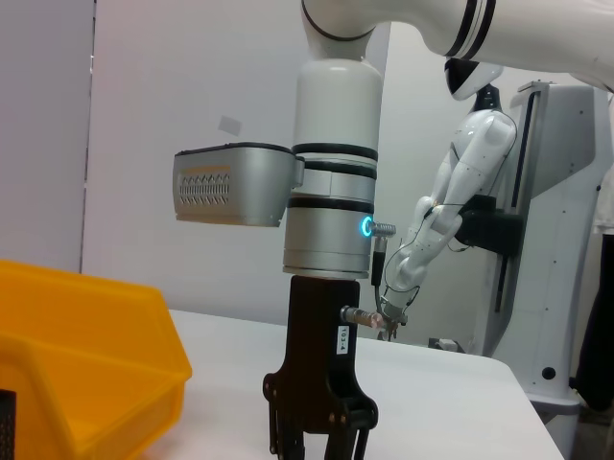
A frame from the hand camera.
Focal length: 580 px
Q1. Which is nearer in depth, the surface at x=92, y=335 or the surface at x=59, y=149?
A1. surface at x=92, y=335

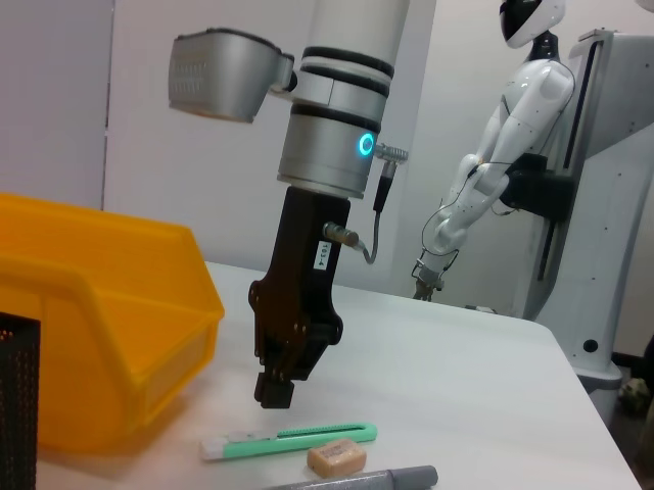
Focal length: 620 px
Q2. Which is nearer in depth, the surface at x=164, y=177 or the surface at x=436, y=277?
A2. surface at x=164, y=177

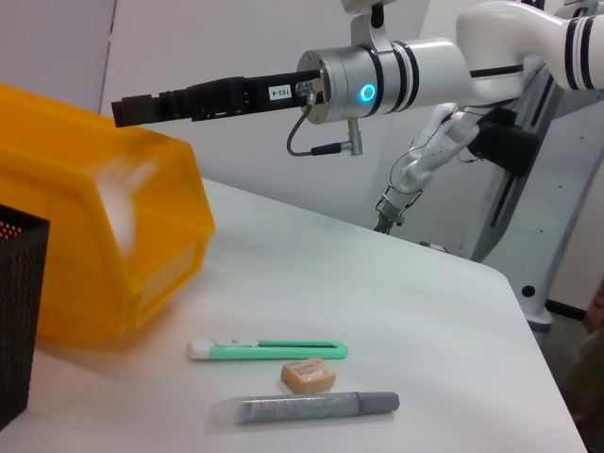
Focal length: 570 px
Q3. Which is nearer in depth, the surface at x=200, y=314 or the surface at x=132, y=90?
A3. surface at x=200, y=314

